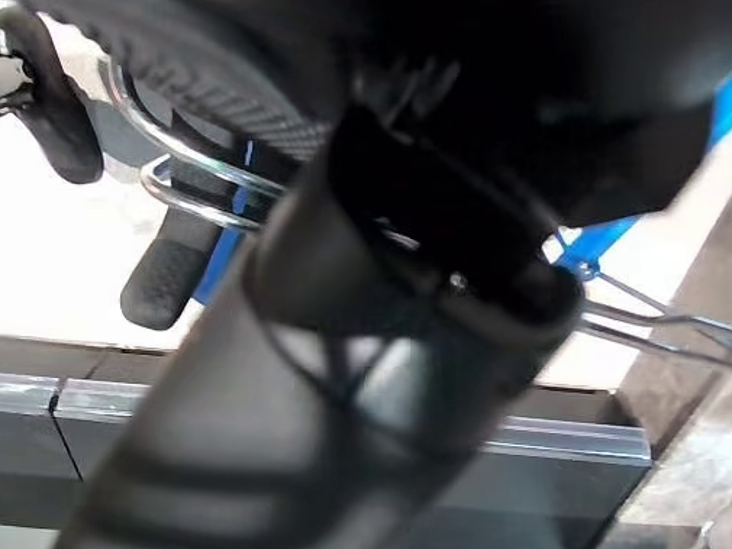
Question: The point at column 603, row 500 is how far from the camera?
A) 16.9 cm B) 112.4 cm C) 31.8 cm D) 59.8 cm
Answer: D)

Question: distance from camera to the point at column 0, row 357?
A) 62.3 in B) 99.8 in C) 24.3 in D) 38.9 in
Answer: C)

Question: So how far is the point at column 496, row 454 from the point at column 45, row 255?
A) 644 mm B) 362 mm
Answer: A)

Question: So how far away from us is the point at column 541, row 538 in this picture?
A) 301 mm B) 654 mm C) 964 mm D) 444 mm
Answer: B)

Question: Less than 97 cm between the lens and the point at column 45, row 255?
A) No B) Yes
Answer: B)

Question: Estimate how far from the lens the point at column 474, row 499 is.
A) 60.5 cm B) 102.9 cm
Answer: A)

